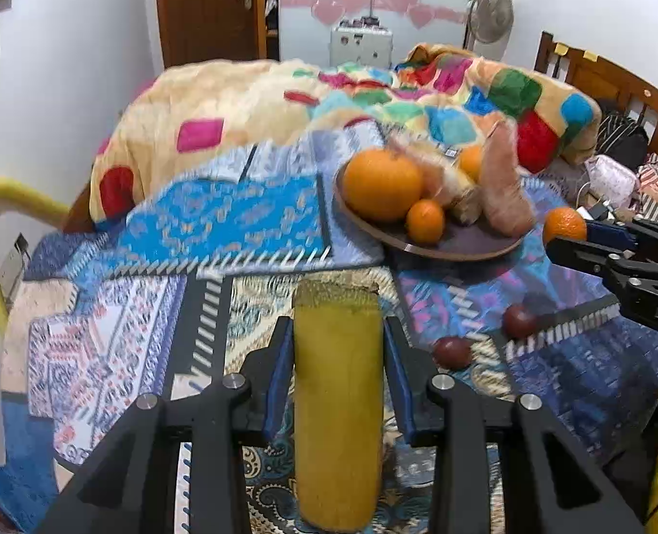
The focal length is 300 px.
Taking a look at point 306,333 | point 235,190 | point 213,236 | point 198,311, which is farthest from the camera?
point 235,190

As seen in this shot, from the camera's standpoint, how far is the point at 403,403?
0.07m

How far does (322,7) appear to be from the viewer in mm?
1384

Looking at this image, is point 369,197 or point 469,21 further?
point 469,21

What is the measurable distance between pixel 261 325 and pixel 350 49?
1.72 m

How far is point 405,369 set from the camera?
0.278 feet

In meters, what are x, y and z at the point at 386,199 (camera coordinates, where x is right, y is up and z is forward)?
(0.044, 0.052, 0.221)

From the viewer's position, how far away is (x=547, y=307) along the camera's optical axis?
19.1 centimetres

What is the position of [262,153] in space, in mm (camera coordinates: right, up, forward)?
(-109, 183, 449)

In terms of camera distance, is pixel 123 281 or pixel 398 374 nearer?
pixel 398 374

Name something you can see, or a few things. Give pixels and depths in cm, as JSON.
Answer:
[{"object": "plate", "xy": [465, 243], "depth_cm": 23.4}, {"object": "long yellow fruit", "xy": [338, 403], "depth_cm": 9.9}, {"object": "patterned cloth", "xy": [155, 306], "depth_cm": 20.1}]

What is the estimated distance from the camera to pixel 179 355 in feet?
0.57

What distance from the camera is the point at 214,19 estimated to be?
65.55 inches

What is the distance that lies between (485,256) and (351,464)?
17.4 cm

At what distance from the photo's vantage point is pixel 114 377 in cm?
15.6

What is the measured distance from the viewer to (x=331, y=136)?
446 mm

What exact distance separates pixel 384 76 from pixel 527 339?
1.04 metres

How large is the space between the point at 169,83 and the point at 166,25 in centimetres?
213.3
